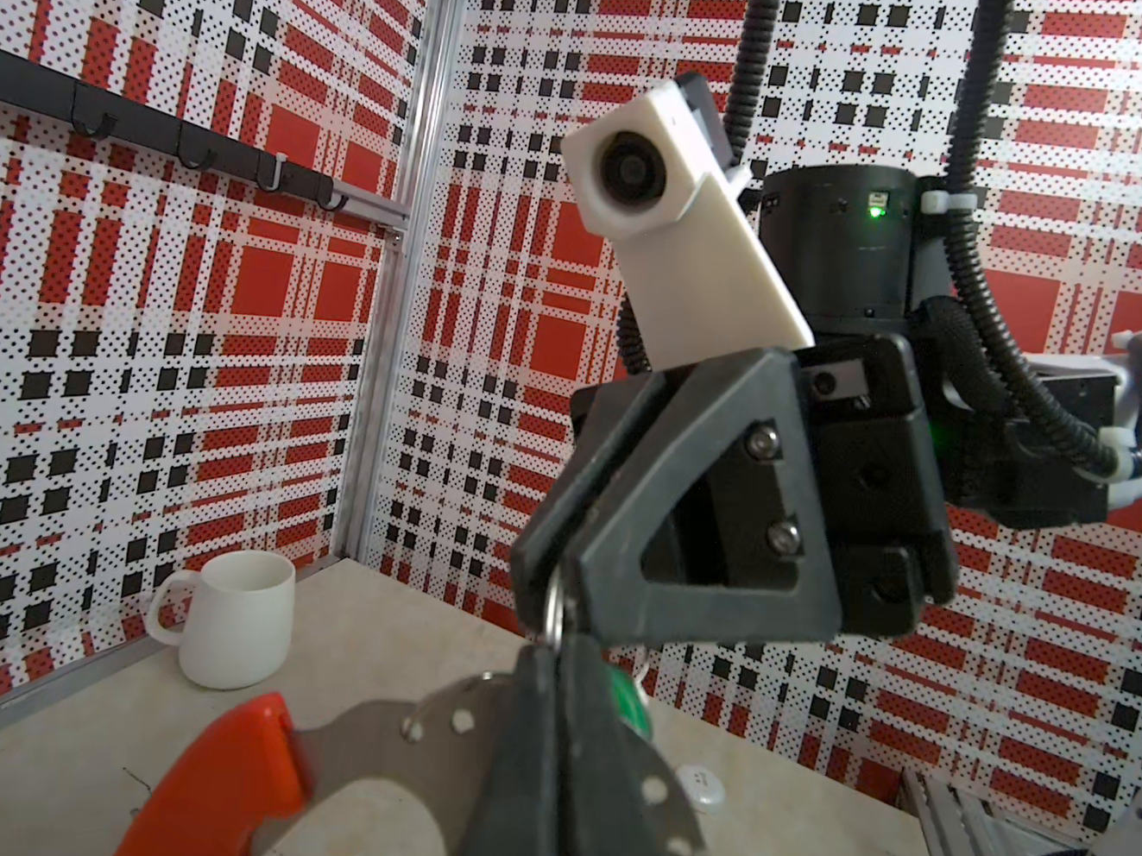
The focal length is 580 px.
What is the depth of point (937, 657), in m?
0.616
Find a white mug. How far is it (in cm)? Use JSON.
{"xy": [231, 641], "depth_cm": 52.4}
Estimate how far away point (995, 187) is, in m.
0.593
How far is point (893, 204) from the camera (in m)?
0.210
